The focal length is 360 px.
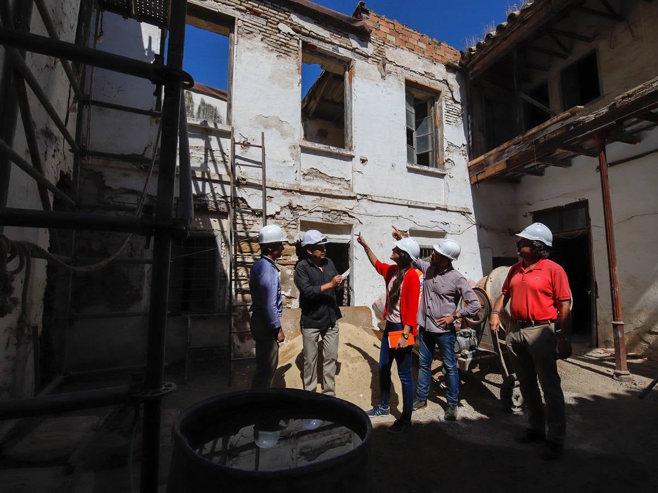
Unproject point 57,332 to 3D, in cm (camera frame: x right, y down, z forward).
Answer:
(-343, 109, 475)

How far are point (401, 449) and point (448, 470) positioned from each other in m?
0.49

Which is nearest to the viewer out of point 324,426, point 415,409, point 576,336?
point 324,426

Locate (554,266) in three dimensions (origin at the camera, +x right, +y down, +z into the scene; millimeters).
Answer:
(2111, 187, 3336)

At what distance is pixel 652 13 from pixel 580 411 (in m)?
7.56

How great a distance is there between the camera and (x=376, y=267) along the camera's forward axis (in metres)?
4.62

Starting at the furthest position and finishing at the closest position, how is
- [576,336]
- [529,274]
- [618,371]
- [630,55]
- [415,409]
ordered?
[576,336]
[630,55]
[618,371]
[415,409]
[529,274]

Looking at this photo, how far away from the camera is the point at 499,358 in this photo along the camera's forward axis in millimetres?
4684

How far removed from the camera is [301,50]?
25.2ft

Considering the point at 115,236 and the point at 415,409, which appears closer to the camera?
the point at 415,409

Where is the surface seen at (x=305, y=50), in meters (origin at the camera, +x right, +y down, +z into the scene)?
(-0.50, -4.18, 7.79)

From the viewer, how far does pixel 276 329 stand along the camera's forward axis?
3839 millimetres

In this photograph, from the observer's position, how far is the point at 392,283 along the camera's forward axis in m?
4.20

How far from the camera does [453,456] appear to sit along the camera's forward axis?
130 inches

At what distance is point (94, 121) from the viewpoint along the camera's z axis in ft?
19.3

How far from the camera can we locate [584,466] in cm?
301

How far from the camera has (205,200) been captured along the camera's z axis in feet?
20.9

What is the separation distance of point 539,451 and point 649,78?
745cm

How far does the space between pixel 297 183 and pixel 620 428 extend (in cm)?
596

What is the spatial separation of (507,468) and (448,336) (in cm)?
129

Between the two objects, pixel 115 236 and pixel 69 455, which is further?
pixel 115 236

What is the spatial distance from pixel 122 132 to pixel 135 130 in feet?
0.65

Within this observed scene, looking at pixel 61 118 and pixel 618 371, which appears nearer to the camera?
pixel 61 118
